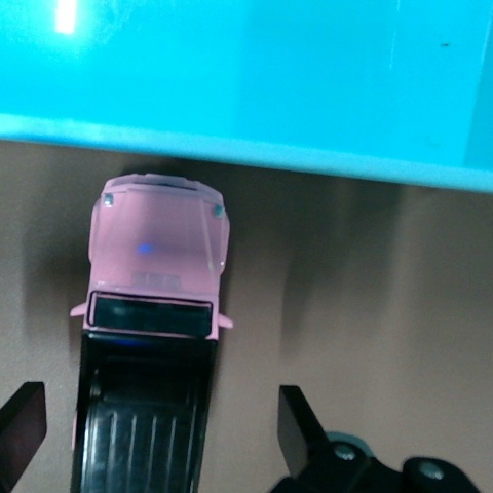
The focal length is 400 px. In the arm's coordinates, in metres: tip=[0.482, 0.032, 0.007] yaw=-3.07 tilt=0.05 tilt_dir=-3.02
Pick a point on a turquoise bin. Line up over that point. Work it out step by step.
Turquoise bin: pixel (377, 89)
Spot straight below the gripper: (165, 392)
Offset right in the picture ≈ 0.093 m
Offset up in the picture ≈ 0.126 m
Picture right, in the arm's axes = (cos(yaw), sin(yaw)) = (cos(-3.07), sin(-3.07)) = (-0.997, -0.072)
Picture up, in the arm's axes = (-sin(yaw), cos(yaw)) = (0.072, -0.997)
Move = offset right × picture right + offset up × picture up = 0.093 × (-0.997, -0.072) + 0.126 × (0.072, -0.997) = (-0.084, -0.132) m
New position = tip + move = (0.482, 0.032) + (-0.084, -0.132) = (0.398, -0.100) m
Distance to move = √((-0.084)² + (-0.132)²) = 0.156 m
Lined up before moving (within 0.02 m)? 0.156 ≥ 0.02, so no
